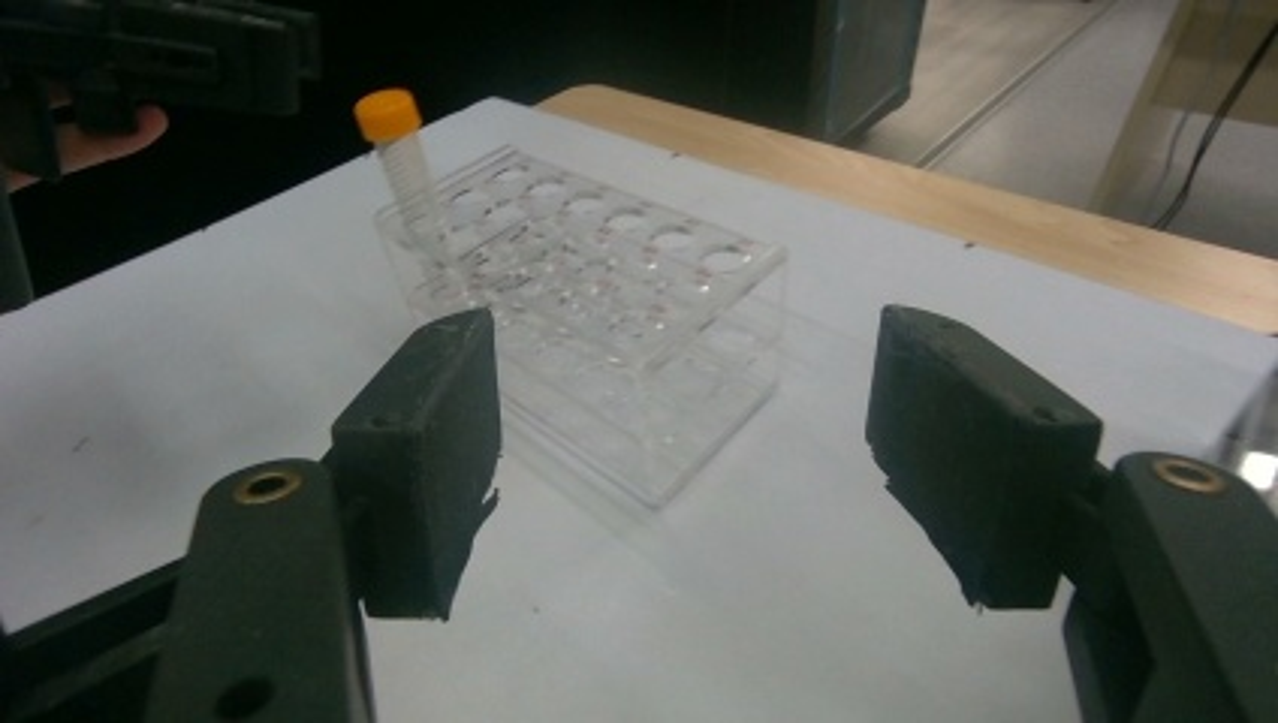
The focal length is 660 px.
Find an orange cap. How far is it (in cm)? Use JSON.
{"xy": [387, 115], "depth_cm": 23.4}
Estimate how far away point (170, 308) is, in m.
0.367
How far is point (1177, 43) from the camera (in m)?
1.144
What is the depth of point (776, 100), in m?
1.454
